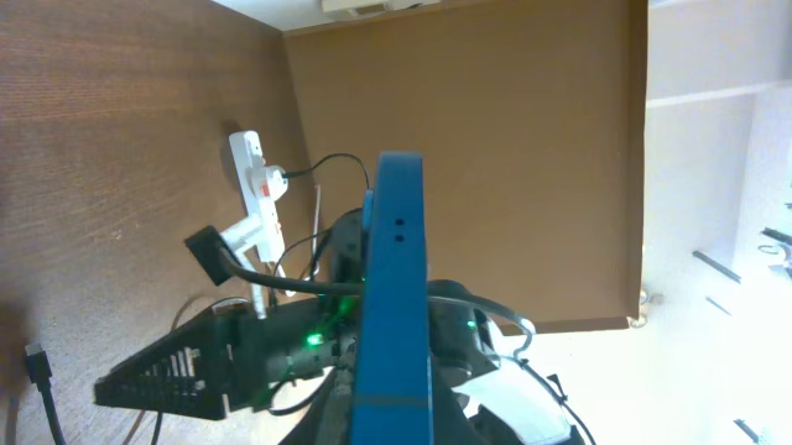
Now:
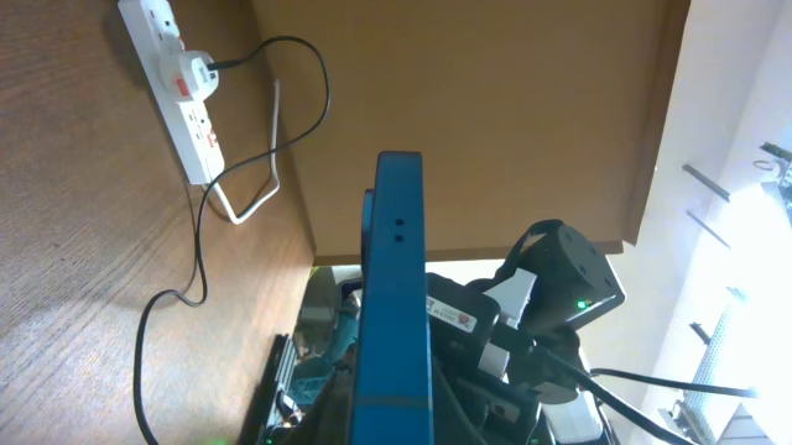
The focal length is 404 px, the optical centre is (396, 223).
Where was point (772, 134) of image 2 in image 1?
[771, 219]
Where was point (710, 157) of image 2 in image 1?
[717, 243]
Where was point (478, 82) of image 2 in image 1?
[482, 181]
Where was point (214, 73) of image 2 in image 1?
[285, 180]
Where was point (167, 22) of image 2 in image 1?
[256, 147]
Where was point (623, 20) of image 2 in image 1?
[595, 131]
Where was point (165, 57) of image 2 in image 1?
[255, 170]
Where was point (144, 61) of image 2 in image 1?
[239, 173]
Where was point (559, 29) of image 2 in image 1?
[545, 139]
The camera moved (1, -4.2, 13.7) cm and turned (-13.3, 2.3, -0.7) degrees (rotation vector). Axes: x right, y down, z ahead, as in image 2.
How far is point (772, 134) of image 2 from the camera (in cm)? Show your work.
Match in image 1: (771, 219)
Lens distortion: small
With the camera's turn undone = (771, 219) rotated by (13.3, -2.3, 0.7) degrees = (752, 130)
Shift in x = 752 - 772 = -20 px
Pixels from centre = 752 - 396 = 356 px
Depth = (focal length * move right - pixels from centre * move ahead) / shift = (404 * 1 - 356 * 13.7) / (-20) = (404 - 4877.2) / (-20) = -4473.2 / (-20) = 223.7 cm
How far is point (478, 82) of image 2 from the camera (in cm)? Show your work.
Match in image 1: (482, 181)
Lens distortion: small
With the camera's turn undone = (482, 181) rotated by (13.3, -2.3, 0.7) degrees = (470, 84)
Shift in x = 470 - 478 = -8 px, too small to triangulate
Estimated depth ≈ 80.9 cm
